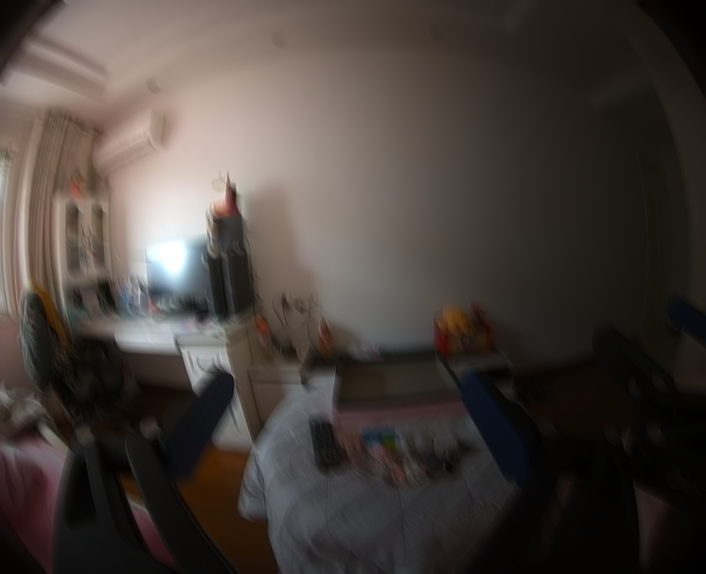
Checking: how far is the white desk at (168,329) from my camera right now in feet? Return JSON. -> {"answer_ft": 4.0}
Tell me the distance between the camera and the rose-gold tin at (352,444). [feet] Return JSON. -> {"answer_ft": 1.3}
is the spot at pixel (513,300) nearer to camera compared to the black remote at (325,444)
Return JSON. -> {"answer": false}
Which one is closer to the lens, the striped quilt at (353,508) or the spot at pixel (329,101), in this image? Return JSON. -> {"answer": "striped quilt at (353,508)"}
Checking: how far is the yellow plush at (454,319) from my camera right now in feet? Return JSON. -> {"answer_ft": 4.8}
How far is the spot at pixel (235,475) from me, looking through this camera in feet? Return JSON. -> {"answer_ft": 3.5}
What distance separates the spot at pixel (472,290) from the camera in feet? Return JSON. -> {"answer_ft": 5.3}
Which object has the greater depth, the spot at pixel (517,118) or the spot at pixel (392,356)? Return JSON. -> {"answer": "spot at pixel (517,118)"}
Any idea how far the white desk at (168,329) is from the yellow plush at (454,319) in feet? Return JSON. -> {"answer_ft": 5.2}
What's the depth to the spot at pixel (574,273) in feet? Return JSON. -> {"answer_ft": 5.1}
